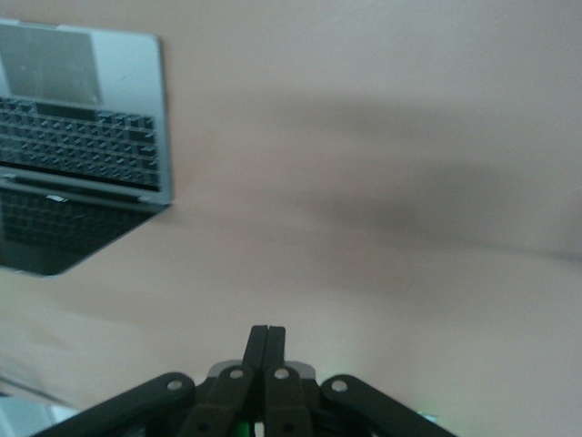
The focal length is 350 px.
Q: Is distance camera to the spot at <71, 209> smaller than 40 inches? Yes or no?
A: yes
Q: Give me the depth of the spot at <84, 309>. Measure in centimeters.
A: 63.6 centimeters or so.
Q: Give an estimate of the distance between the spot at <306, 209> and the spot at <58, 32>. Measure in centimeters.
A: Straight line: 36.3 centimeters.
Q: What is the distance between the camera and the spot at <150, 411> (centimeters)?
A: That's 9.7 centimeters.
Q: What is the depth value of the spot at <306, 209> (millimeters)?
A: About 463 millimeters.
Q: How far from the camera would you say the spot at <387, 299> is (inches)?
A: Approximately 19.8 inches.
